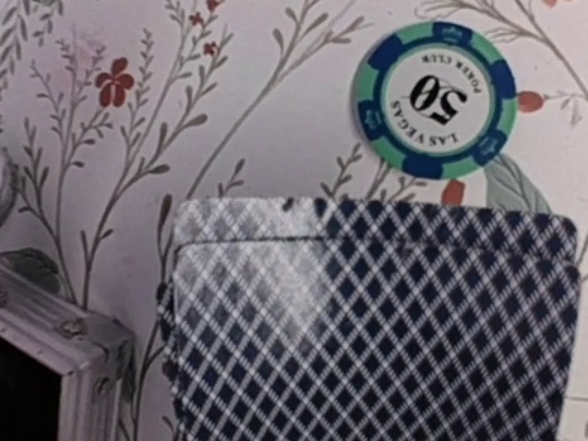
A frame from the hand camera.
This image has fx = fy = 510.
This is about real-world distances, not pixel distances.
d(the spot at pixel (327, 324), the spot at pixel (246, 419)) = 2 cm.
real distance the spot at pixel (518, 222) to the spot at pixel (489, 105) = 6 cm.
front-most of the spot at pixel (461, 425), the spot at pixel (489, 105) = The spot at pixel (461, 425).
